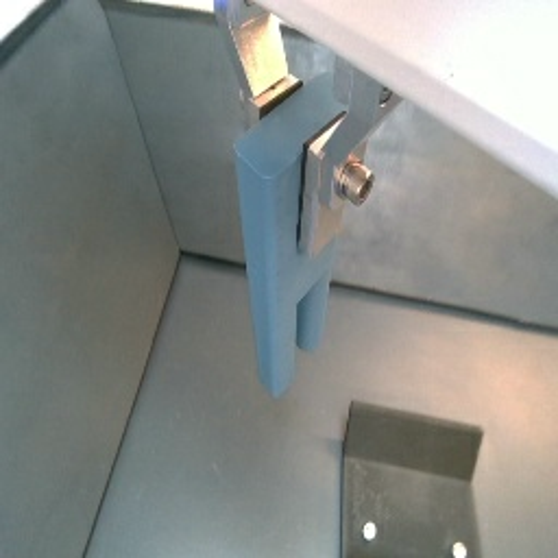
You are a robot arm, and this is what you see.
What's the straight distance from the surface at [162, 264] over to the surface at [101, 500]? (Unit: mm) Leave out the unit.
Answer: 186
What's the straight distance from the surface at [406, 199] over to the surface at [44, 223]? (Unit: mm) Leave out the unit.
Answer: 366
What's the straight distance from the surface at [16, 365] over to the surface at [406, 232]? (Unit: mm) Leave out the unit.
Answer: 388
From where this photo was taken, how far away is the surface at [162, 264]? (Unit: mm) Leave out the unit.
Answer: 391
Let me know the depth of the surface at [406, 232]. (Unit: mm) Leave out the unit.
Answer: 394
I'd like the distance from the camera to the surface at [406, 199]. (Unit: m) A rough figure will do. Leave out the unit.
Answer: 0.39
